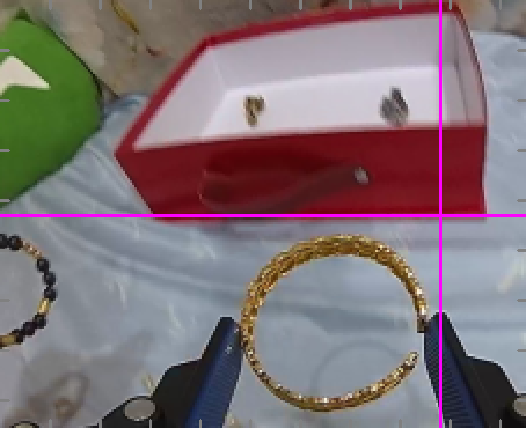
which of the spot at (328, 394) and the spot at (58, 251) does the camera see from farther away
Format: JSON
{"value": "spot at (58, 251)"}
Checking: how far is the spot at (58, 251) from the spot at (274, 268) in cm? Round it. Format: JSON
{"value_cm": 38}
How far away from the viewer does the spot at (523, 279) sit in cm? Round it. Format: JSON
{"value_cm": 25}
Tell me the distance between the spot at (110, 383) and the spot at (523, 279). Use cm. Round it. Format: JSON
{"value_cm": 31}
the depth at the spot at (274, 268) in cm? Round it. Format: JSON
{"value_cm": 14}
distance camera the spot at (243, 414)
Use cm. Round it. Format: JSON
{"value_cm": 24}
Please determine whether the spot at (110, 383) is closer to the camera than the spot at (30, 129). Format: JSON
{"value": true}
